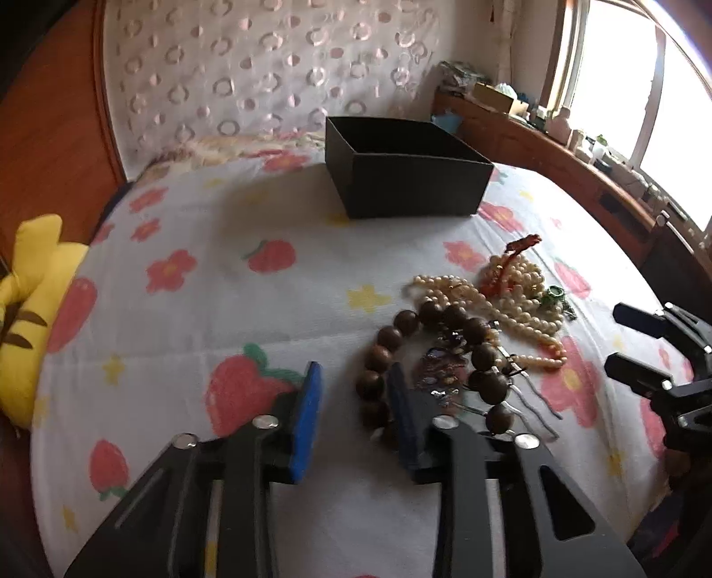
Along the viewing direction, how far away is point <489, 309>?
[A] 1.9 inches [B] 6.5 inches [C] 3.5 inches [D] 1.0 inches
B
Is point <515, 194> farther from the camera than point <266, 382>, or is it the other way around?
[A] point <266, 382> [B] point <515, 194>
B
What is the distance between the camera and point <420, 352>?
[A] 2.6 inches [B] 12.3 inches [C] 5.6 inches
C
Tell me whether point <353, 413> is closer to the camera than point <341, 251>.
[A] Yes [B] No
A
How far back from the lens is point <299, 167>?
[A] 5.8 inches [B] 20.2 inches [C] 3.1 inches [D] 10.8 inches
D
